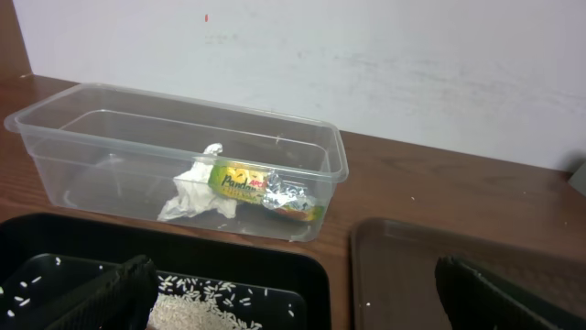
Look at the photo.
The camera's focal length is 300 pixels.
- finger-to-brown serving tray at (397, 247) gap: 29.0 cm
